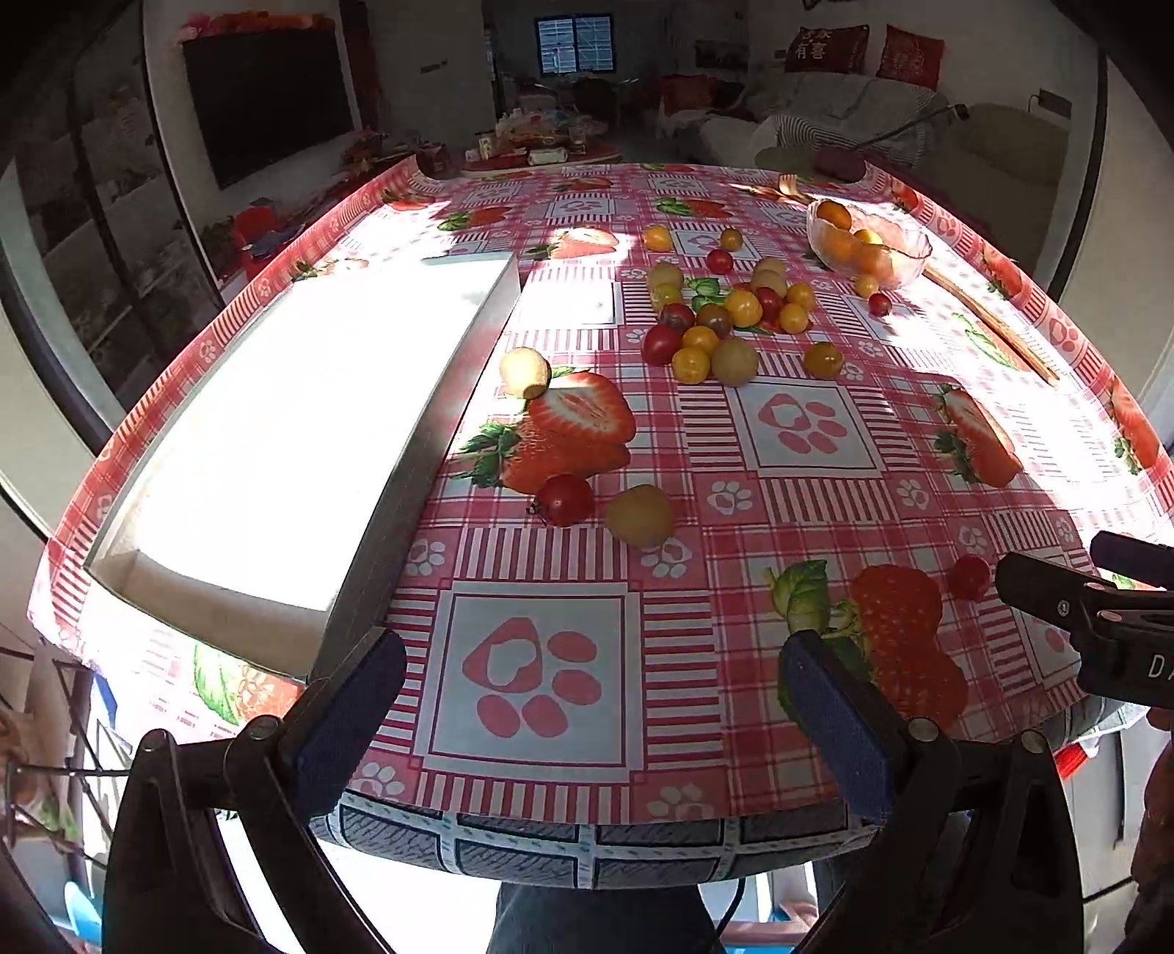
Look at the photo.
<question>Does the white tray near (294, 434) appear somewhere other than left of the photo's centre? Answer in JSON.</question>
<answer>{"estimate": "no"}</answer>
<question>If the robot grabbed at the view's centre and missed the white tray near (294, 434), which way should the next attempt move, left or right? Answer in JSON.</question>
<answer>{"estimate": "left"}</answer>
